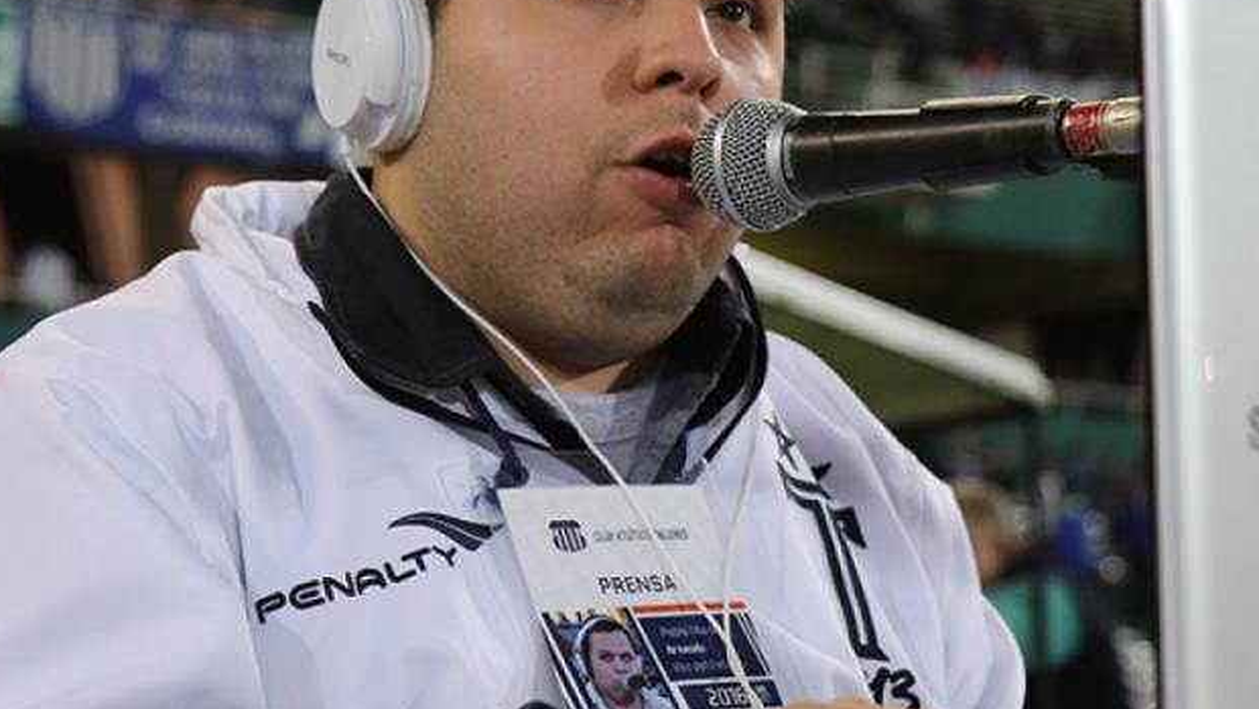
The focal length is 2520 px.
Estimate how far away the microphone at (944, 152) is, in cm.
114.5
